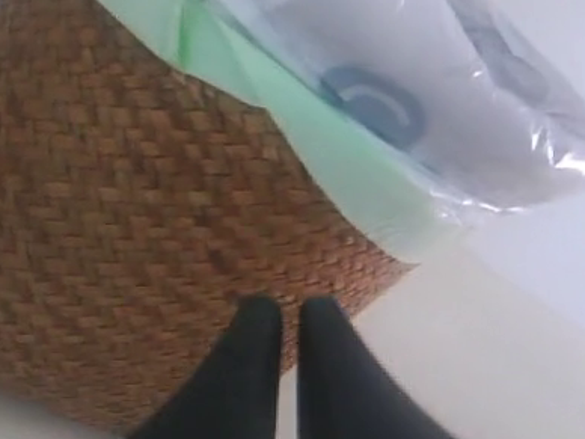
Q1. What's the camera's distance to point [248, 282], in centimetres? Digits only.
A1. 27.7

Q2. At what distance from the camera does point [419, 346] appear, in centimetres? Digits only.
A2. 68.1

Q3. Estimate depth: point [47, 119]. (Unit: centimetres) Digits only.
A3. 25.2

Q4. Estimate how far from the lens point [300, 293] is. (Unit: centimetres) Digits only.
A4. 28.8

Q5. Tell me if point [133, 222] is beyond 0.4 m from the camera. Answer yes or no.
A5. no

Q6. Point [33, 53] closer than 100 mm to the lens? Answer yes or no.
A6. no

